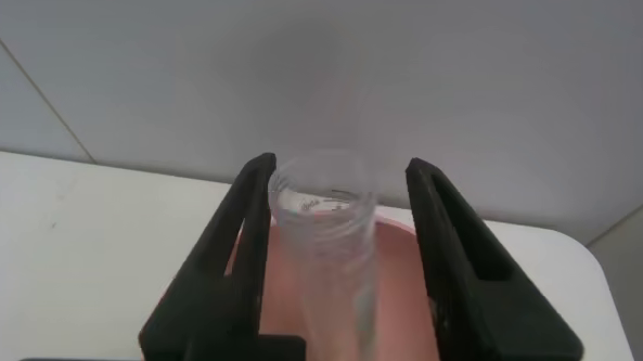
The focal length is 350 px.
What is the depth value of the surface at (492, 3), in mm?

146 millimetres

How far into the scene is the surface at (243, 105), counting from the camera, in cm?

21.1 centimetres

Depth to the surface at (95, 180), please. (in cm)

27.0 centimetres

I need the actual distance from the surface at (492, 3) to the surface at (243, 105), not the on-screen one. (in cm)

13.7 centimetres

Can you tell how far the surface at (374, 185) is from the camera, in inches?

9.9 inches

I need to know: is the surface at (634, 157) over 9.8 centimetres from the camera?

Yes

